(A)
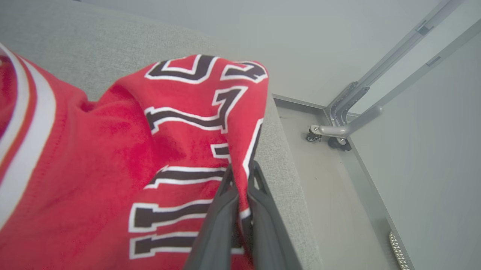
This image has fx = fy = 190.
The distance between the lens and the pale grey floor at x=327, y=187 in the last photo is 68.5 centimetres.
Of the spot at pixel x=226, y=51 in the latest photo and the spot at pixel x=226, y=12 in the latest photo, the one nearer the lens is the spot at pixel x=226, y=51 in the latest photo.
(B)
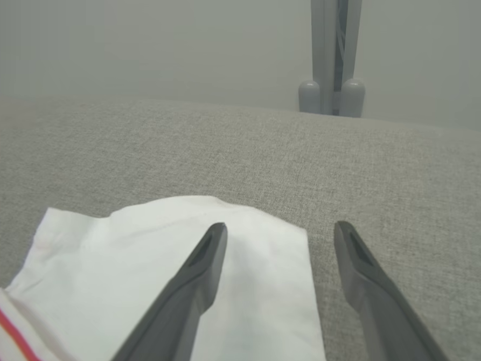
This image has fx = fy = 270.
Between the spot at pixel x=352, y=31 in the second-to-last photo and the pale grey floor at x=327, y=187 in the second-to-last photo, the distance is 52.6 centimetres.
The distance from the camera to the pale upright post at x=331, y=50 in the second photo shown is 40.6 centimetres.
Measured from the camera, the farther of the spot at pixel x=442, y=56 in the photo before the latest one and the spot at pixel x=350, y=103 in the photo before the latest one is the spot at pixel x=350, y=103 in the photo before the latest one.
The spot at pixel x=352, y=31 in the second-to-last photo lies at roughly 56.3 centimetres from the camera.
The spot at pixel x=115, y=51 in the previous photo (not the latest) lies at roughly 19.0 centimetres from the camera.
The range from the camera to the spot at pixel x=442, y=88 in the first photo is 47.9 centimetres.
